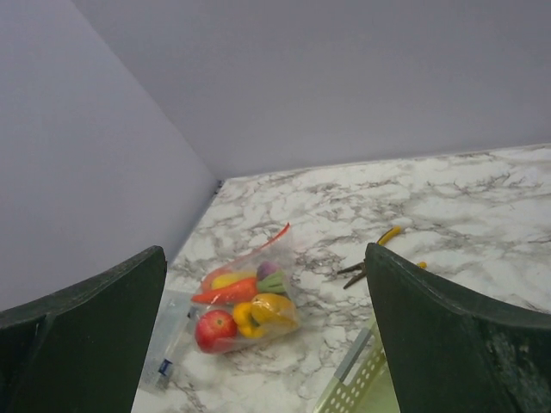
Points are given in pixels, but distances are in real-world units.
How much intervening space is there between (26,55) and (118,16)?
0.737 feet

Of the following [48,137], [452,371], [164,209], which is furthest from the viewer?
[164,209]

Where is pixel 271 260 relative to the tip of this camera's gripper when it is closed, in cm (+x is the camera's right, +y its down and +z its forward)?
(-0.8, 10.0, 63.3)

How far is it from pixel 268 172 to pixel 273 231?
0.872 feet

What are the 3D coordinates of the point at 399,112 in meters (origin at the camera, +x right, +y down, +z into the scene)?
(0.264, -0.208, 0.729)

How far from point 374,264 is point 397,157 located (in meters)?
0.749

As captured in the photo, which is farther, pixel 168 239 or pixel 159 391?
pixel 168 239

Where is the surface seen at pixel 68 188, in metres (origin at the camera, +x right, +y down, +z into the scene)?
(-0.500, -0.049, 0.799)

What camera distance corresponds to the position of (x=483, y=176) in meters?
0.665

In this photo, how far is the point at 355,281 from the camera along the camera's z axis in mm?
636

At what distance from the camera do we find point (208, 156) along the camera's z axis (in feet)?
3.634

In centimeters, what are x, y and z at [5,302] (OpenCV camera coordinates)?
(-56.4, 19.5, 69.2)

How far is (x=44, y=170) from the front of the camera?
76.0 cm

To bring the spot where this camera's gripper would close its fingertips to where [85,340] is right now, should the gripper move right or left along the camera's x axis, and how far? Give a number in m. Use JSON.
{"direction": "left", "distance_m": 0.043}

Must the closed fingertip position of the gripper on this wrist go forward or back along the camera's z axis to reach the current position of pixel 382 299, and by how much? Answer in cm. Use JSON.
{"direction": "back", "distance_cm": 2.6}

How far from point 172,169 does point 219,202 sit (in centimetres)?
17.8

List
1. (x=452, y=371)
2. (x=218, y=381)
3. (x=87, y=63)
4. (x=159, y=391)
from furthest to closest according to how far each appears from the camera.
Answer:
(x=87, y=63) > (x=159, y=391) > (x=218, y=381) > (x=452, y=371)

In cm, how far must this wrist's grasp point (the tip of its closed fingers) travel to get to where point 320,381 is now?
47.6

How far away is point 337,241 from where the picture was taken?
72.9cm

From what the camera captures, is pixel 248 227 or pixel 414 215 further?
pixel 248 227

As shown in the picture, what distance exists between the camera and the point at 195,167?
111.6 cm

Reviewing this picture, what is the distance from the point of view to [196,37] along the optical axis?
0.777 meters

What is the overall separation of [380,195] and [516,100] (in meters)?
0.307

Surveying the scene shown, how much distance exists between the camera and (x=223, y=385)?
0.617 m

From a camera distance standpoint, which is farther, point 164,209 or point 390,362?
point 164,209

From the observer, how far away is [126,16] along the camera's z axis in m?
0.806

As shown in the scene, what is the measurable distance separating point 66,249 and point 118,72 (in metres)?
0.488
